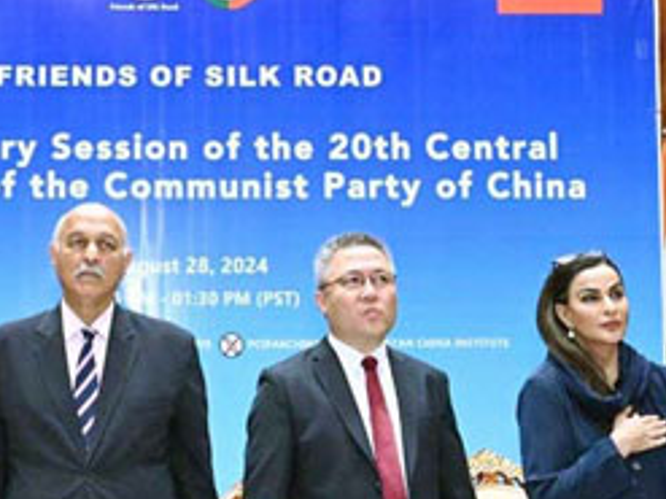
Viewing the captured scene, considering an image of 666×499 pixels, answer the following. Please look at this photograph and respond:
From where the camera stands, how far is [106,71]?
4.74 meters

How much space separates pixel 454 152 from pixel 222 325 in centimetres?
106

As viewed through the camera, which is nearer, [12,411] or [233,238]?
[12,411]

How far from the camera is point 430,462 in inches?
94.5

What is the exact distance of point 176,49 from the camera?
15.7 feet

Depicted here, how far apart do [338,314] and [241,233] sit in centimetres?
233

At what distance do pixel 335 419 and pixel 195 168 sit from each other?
252 cm

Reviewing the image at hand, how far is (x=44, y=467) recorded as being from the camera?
90.9 inches

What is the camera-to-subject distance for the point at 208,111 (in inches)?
188

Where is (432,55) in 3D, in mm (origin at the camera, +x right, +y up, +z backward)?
(354, 711, -4888)

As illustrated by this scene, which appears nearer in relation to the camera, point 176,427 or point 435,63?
point 176,427

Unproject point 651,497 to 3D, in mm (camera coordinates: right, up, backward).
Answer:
(528, -419, -2245)

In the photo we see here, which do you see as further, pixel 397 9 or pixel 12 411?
pixel 397 9

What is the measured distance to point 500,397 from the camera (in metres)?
4.78

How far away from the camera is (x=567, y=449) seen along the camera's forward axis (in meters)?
2.26

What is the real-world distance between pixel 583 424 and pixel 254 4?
9.65 ft

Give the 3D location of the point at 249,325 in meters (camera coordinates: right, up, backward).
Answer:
(-0.31, -0.28, -4.70)

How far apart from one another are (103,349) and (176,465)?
259mm

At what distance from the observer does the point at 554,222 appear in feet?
15.9

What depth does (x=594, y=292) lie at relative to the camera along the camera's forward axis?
2319 mm

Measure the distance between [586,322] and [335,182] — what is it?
2535mm
